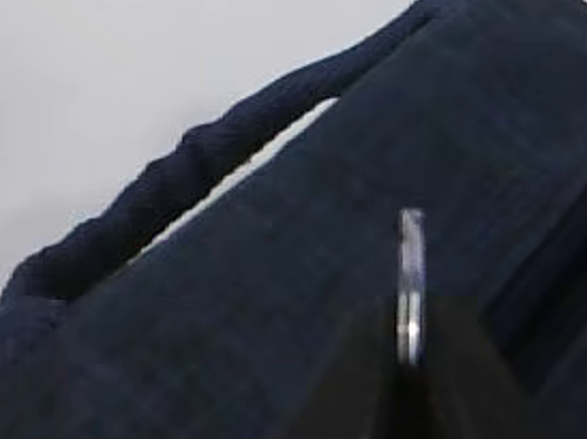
What distance separates the surface at <249, 80> from the camera (centimetres)? Roughly is fine. Number only.
Answer: 47
How far back from the lens is the surface at <129, 95> (centimetres)? Roughly is fine. Number only.
Answer: 46
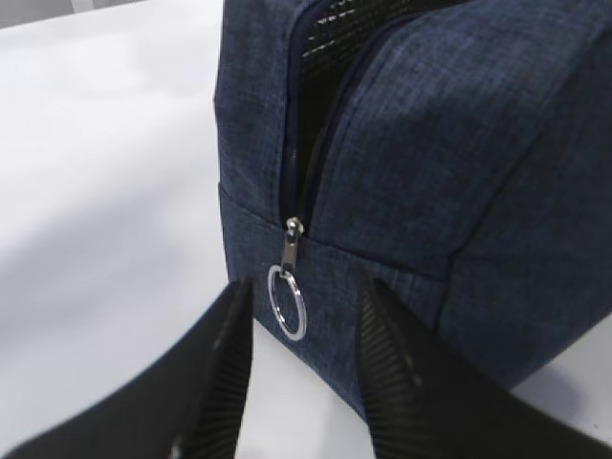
What distance separates the surface at <299, 48> from the camera (centimetres)? Roughly is fine. Number only.
Answer: 14
How far back from the lens is the surface at <146, 40> (centimetres)? Roughly is fine. Number only.
Answer: 59
